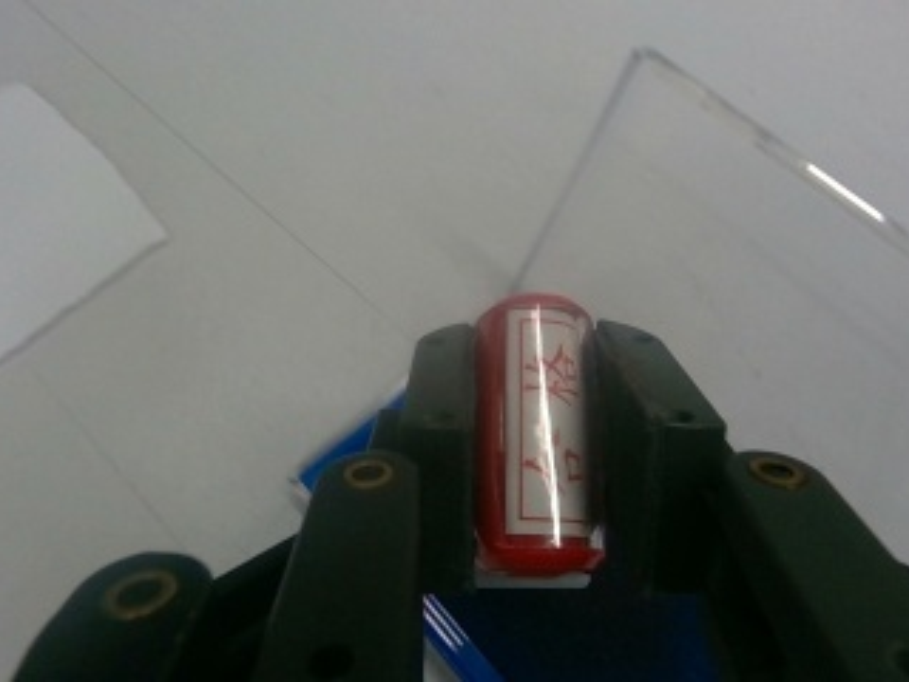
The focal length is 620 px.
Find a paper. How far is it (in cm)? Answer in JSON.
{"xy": [12, 217], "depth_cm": 22.0}
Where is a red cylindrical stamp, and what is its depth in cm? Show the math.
Location: (535, 521)
Edges: (530, 294), (540, 575)
Apparent size = sqrt((540 - 530)^2 + (575 - 294)^2) = 281 px
Actual size: about 4.1 cm
Depth = focal length * actual size / apparent size = 620 * 4.1 / 281 = 9.0 cm
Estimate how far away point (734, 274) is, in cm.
22.2
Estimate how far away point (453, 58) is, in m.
0.262
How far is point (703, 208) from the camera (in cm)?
23.3
